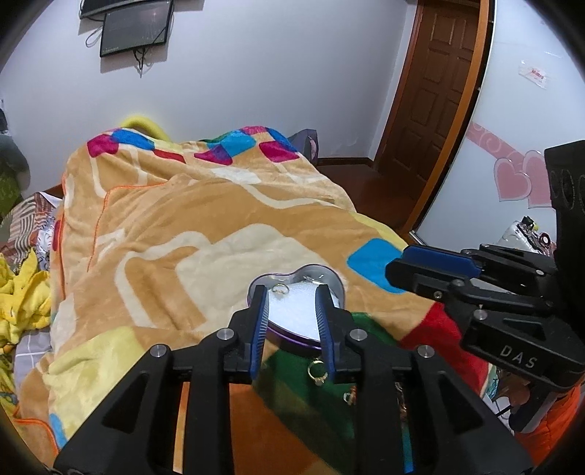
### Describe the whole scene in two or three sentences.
A bed covered in a tan-orange blanket with bright patches fills most of a room with pale walls. A two-part white and purple container rests on the bed, and black gripper parts come in from the right and bottom. A brown door stands at the back, and yellow fabric lies on the left.

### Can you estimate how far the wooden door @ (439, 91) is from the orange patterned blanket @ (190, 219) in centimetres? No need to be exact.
About 195 centimeters.

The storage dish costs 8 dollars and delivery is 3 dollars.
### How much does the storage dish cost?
8 dollars

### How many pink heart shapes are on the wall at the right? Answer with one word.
Two

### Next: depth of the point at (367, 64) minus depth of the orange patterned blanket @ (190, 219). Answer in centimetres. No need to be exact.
About 108 centimeters.

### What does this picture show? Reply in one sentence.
A black gripper reaches over a bed with a colorful patterned blanket, where a white and purple container with two rounded sections sits.

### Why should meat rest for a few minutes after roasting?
Resting helps the meat keep its juices when it is sliced.

